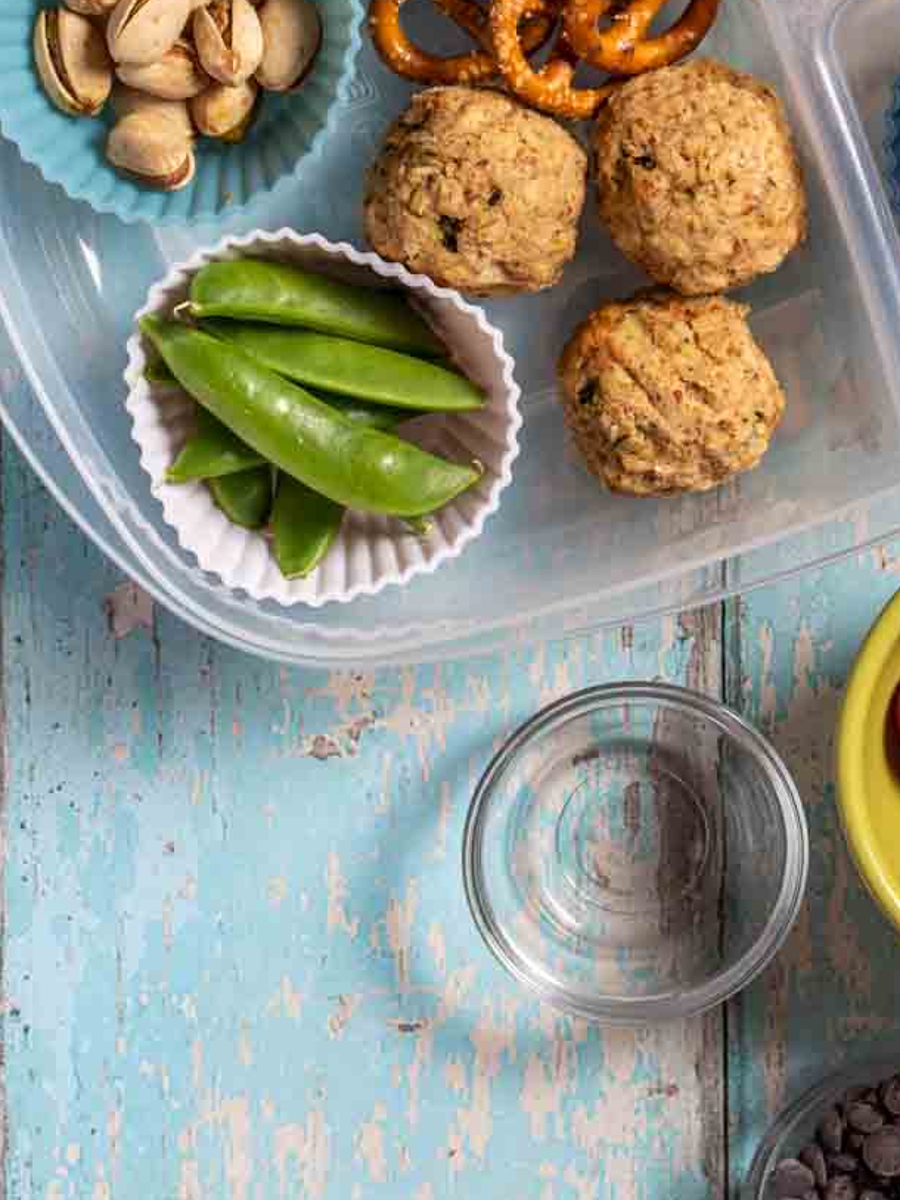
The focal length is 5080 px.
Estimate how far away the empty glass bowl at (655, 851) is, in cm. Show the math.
Edges: (460, 853), (810, 853)
True size: about 6.7 cm
Size in pixels = 810 - 460 = 350 px
Distance from the camera = focal length * true size / size in pixels = 5080 * 6.7 / 350 = 97.2 cm
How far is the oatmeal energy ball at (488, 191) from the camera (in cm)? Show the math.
Edges: (365, 191), (587, 191)
True size: about 4.0 cm
Size in pixels = 587 - 365 = 222 px
Distance from the camera = focal length * true size / size in pixels = 5080 * 4.0 / 222 = 91.5 cm
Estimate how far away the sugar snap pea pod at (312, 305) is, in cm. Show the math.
Edges: (183, 302), (439, 340)
True size: about 4.7 cm
Size in pixels = sqrt((439 - 183)^2 + (340 - 302)^2) = 259 px
Distance from the camera = focal length * true size / size in pixels = 5080 * 4.7 / 259 = 92.2 cm
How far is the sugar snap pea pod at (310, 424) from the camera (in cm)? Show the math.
Edges: (152, 335), (449, 505)
True size: about 6.2 cm
Size in pixels = sqrt((449 - 152)^2 + (505 - 335)^2) = 342 px
Distance from the camera = focal length * true size / size in pixels = 5080 * 6.2 / 342 = 92.1 cm
